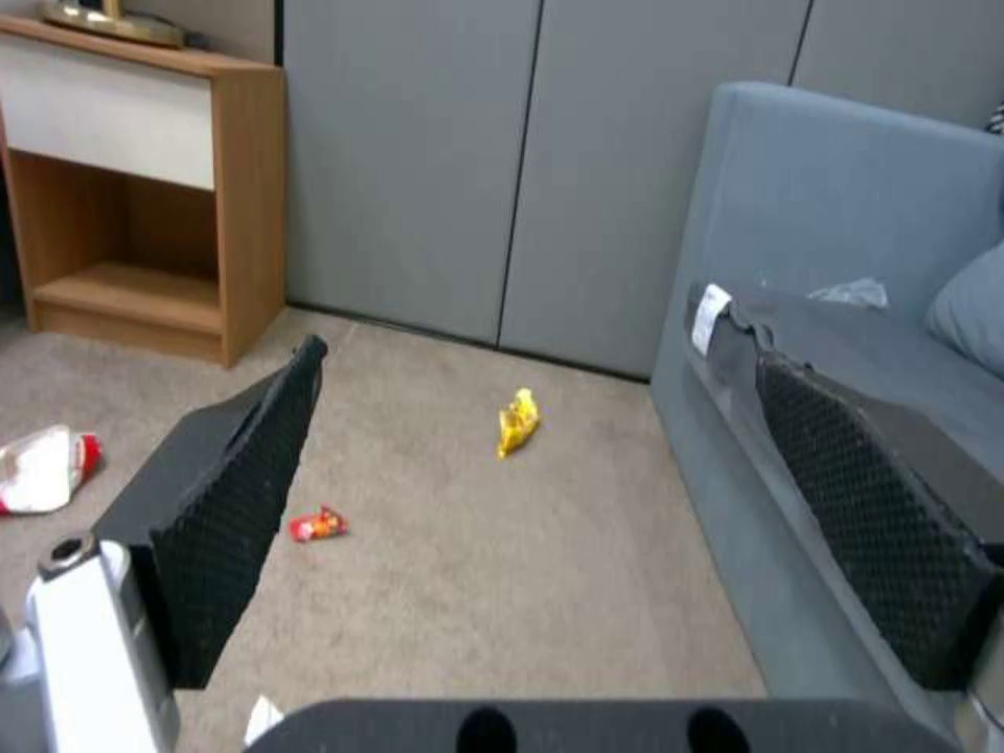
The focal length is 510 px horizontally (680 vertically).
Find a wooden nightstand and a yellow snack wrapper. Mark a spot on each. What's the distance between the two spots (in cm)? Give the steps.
Wooden nightstand: at (144, 153), depth ~ 89.5 cm
Yellow snack wrapper: at (518, 419), depth ~ 100.8 cm
Gap across the image ~ 75.9 cm
Depth gap = 100.8 - 89.5 = 11.3 cm
Distance = sqrt(gap across the image**2 + depth gap**2) = sqrt(75.9**2 + 11.3**2) = 76.7 cm
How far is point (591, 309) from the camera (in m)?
1.299
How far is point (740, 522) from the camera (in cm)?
76.7
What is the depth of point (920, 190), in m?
0.981
